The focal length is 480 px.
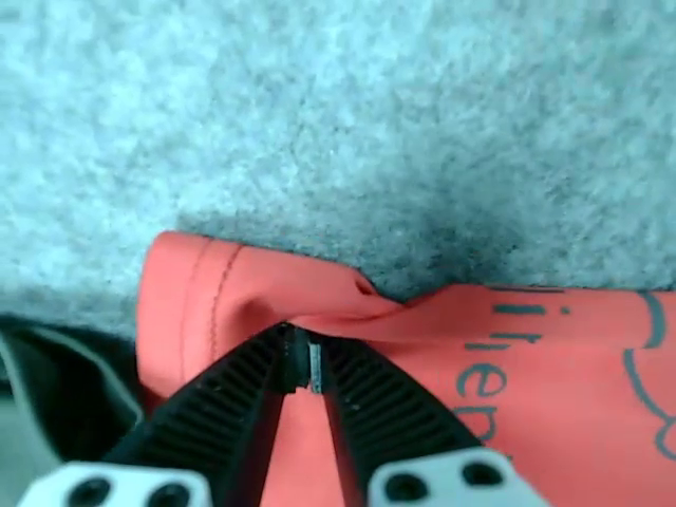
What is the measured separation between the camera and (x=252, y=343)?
11.0cm

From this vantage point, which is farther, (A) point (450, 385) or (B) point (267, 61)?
(A) point (450, 385)

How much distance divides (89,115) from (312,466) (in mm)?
99

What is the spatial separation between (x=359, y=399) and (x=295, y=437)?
39mm

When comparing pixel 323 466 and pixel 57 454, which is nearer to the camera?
pixel 57 454

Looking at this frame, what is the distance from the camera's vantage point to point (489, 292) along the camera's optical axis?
0.375 feet

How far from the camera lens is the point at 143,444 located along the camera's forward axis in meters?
0.083

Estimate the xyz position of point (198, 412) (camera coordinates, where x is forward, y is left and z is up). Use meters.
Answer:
(0.090, 0.024, -0.031)

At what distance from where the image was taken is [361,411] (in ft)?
0.298

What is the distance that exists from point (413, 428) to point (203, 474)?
37 millimetres

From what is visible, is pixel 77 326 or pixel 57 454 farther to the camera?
pixel 77 326

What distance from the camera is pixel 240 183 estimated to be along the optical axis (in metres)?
0.102

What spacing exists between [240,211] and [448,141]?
0.153 ft

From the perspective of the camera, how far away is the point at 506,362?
120 millimetres

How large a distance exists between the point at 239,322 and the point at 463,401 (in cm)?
6.0

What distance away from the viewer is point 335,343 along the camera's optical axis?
11.2 cm

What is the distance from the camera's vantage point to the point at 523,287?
11.7 centimetres

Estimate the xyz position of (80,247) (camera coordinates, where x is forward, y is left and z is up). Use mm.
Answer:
(108, 55, 0)

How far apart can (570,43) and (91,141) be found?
3.74 inches

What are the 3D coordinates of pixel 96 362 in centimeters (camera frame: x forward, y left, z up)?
(10.7, 5.1, -2.6)

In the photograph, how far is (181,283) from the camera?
10.5 centimetres
